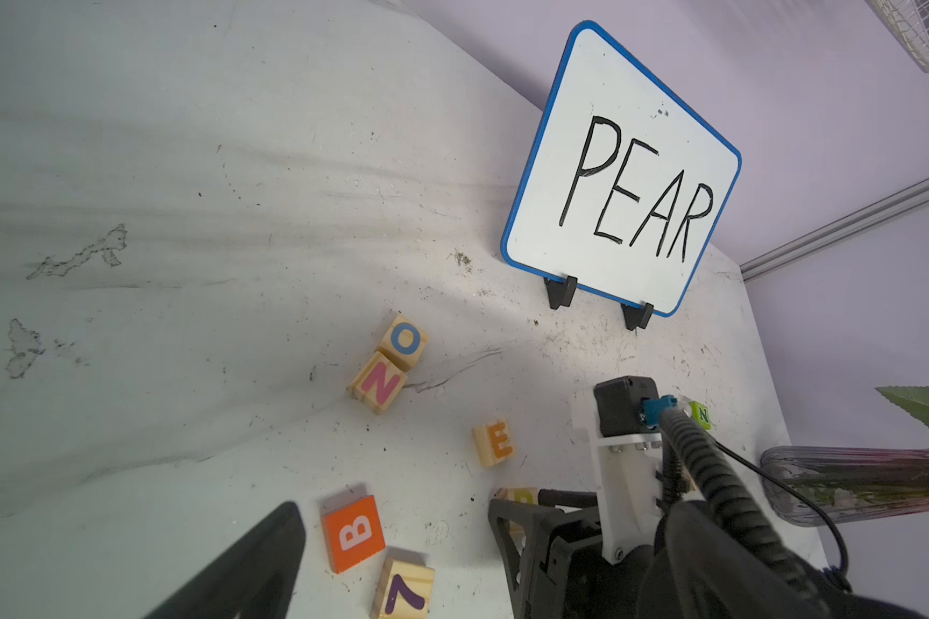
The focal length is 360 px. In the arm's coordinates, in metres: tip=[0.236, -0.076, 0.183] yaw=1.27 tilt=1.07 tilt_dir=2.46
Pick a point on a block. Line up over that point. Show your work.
Block: at (403, 585)
Going straight down, the gripper lands at: (341, 522)
Gap right in the picture ≈ 0.041 m
Gap up in the picture ≈ -0.032 m
Picture right, in the arm's axes = (cos(yaw), sin(yaw)) = (cos(1.27), sin(1.27)) = (0.296, 0.955)
Picture up, in the arm's axes = (-sin(yaw), cos(yaw)) = (-0.955, 0.296)
Move = gap right × picture right + gap up × picture up = 0.041 × (0.296, 0.955) + (-0.032) × (-0.955, 0.296) = (0.043, 0.030) m
Goal = tip + move = (0.236, -0.076) + (0.043, 0.030) = (0.279, -0.046) m
Distance to move = √(0.043² + 0.030²) = 0.052 m
Lined up before the move (within 0.02 m)? 0.052 ≥ 0.02, so no
